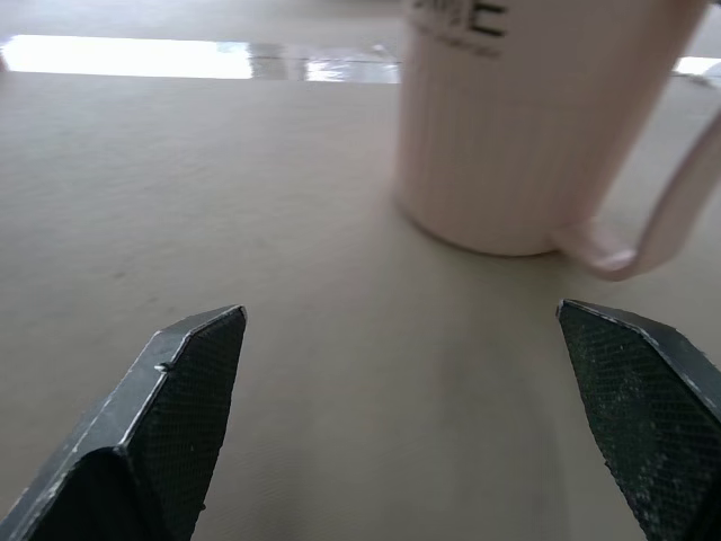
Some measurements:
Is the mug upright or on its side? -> The mug is upright.
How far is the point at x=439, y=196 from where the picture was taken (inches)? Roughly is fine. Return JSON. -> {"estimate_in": 6}
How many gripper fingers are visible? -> Two fingers
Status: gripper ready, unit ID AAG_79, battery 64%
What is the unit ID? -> The unit ID is AAG_79.
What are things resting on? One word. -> Table
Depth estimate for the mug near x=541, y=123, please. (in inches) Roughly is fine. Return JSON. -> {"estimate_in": 5}
